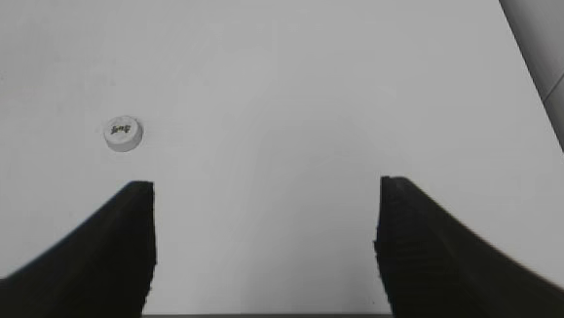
Query: Which way is the white cap from the fingertips, left or right, and how far? (Unit: centimetres)
Result: Left by 12 centimetres.
Query: 19 centimetres forward along the gripper axis — would that still leave it short of the white cap?
Result: Yes.
